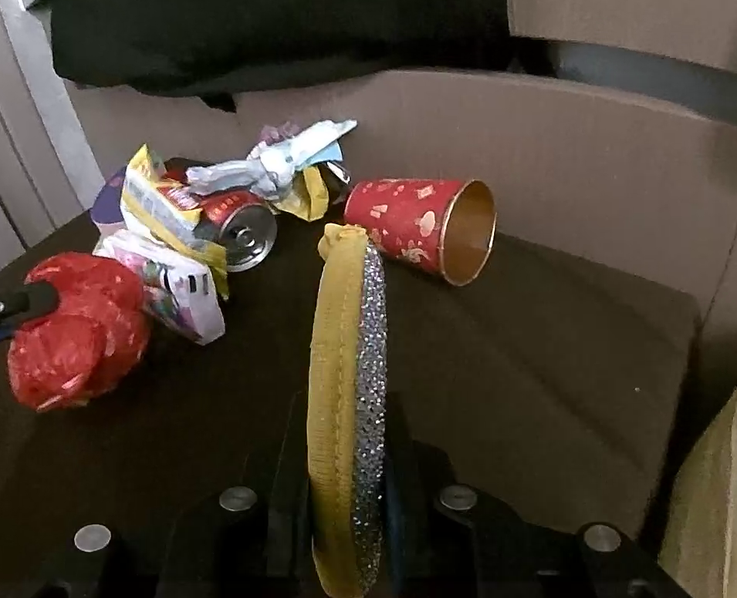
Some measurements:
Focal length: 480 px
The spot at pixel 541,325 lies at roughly 26.4cm from the camera.
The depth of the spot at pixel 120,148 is 66.2cm.
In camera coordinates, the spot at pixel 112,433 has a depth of 24.2cm.
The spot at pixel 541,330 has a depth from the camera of 26.1cm.
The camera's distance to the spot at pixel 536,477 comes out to 19.7cm.
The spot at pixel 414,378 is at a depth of 25.0cm.
